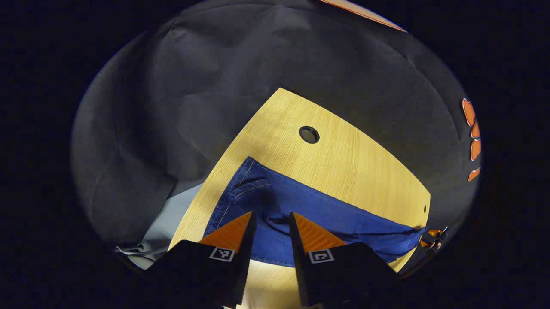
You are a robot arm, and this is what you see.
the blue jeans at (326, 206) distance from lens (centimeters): 27
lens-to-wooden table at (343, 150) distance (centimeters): 38
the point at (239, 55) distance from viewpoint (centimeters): 31
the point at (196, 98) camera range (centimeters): 41
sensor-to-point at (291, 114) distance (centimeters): 38
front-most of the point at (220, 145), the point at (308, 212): point at (308, 212)
